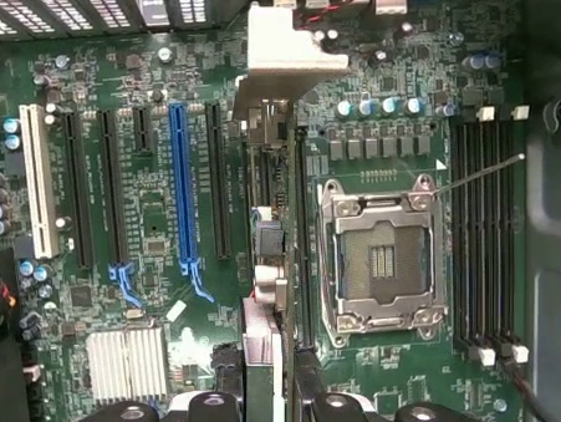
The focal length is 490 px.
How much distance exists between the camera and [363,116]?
29.0 cm

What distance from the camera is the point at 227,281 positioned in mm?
292

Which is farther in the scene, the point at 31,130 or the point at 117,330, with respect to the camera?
the point at 117,330

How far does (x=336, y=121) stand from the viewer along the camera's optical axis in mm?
293

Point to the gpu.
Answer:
(265, 290)

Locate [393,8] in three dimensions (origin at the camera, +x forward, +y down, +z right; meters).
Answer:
(0.264, -0.106, 0.059)

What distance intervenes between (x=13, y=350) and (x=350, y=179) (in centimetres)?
21.3

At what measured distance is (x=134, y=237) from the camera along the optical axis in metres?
0.283

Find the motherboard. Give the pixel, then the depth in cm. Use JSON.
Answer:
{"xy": [151, 203], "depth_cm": 28.3}

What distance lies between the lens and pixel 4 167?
269mm

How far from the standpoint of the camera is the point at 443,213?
306mm

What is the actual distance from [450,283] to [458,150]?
0.267 feet

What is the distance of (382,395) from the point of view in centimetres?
31.1

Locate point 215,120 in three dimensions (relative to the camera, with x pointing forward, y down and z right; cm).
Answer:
(27.9, -5.2, -3.7)

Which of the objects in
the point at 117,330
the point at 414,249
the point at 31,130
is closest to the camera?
the point at 31,130

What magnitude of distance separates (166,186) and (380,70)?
0.143 meters

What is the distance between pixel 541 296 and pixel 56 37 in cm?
32.2

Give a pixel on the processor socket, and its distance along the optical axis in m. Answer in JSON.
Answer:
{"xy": [383, 253], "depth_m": 0.301}

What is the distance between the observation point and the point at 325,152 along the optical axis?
0.962 ft
